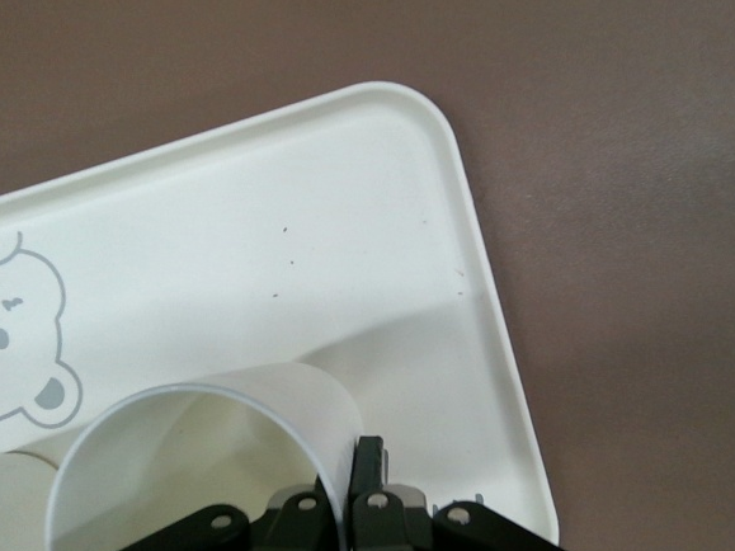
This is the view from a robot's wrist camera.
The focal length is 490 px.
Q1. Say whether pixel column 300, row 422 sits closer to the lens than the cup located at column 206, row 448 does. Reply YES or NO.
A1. YES.

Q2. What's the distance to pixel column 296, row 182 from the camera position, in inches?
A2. Around 8.4 inches.

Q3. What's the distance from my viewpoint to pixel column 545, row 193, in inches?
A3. Around 8.1 inches.

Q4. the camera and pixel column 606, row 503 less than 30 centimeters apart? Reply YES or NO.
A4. YES.

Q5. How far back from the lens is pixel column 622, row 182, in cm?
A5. Around 20.1 centimeters.

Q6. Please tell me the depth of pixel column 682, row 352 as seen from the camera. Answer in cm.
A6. Around 19.9 centimeters.

